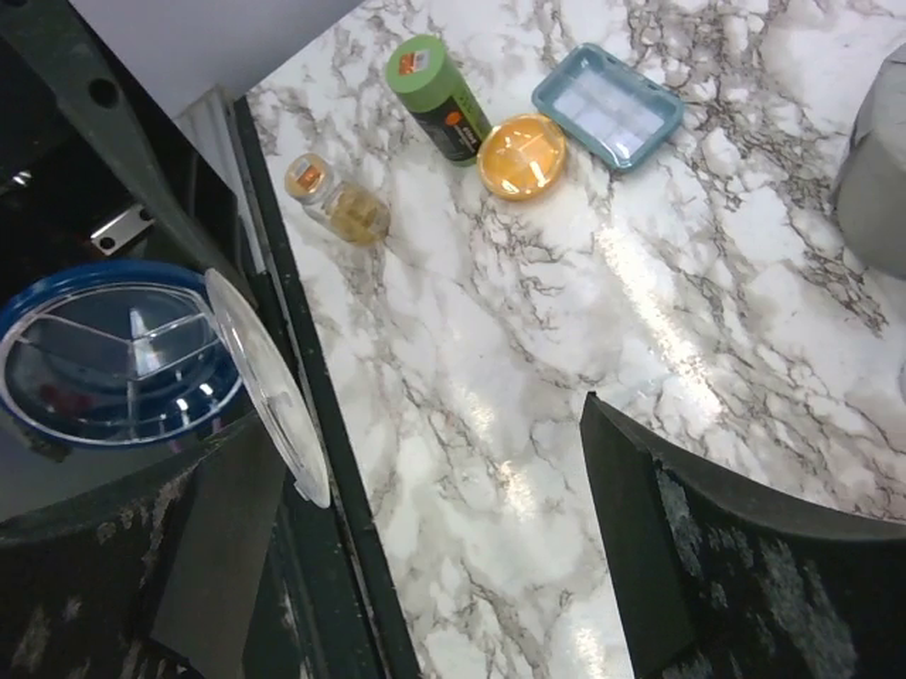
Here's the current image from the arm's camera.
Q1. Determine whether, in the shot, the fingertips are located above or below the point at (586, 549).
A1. Above

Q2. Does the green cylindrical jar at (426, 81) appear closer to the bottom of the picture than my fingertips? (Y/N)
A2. N

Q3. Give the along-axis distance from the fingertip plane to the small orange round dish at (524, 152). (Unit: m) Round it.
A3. 0.34 metres

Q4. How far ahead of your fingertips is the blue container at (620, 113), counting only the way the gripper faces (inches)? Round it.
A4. 13 inches

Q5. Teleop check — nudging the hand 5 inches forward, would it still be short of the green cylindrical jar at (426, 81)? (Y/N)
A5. Y

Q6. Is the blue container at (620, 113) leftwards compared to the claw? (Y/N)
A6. N

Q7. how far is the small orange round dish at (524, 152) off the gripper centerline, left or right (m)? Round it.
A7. 0.06 metres to the right

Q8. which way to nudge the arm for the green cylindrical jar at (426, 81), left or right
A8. Left

